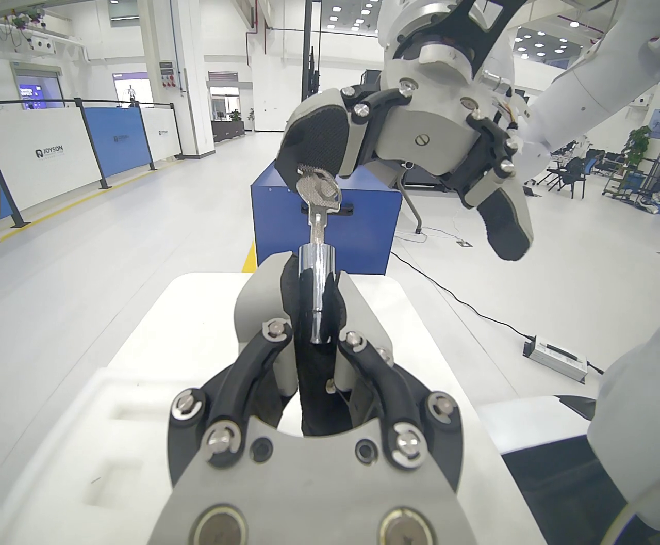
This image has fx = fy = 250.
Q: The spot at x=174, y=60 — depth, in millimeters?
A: 4457 mm
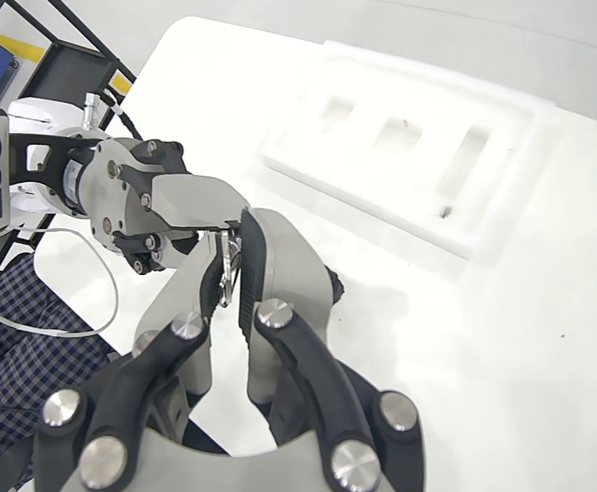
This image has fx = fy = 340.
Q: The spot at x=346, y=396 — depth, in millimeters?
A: 71 mm
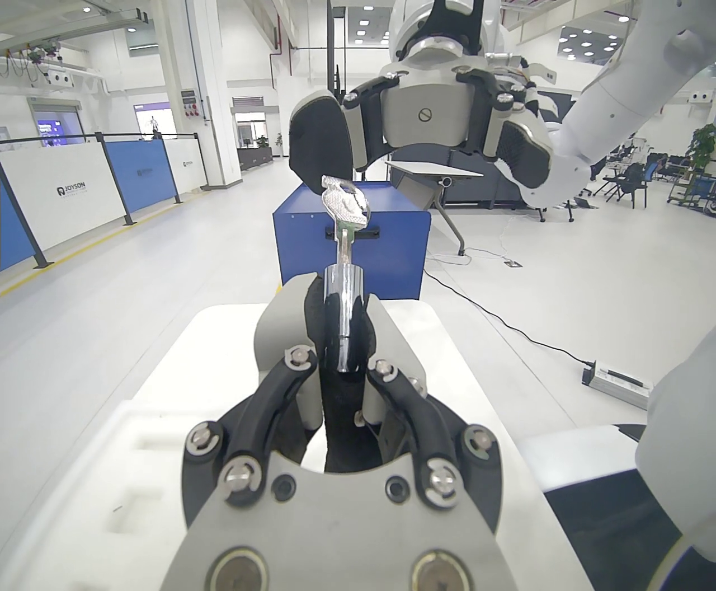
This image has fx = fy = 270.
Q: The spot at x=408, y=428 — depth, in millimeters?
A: 72 mm
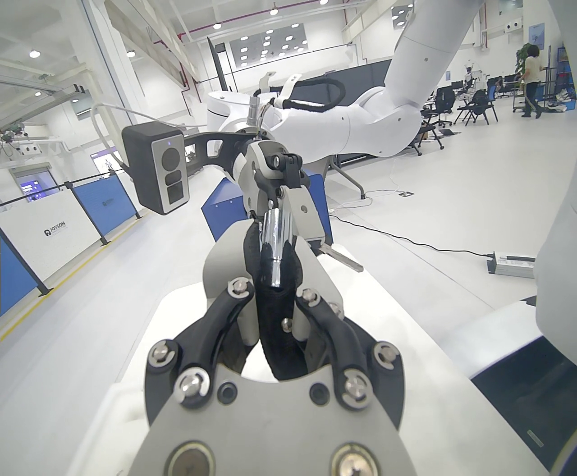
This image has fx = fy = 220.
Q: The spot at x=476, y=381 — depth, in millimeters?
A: 483 mm
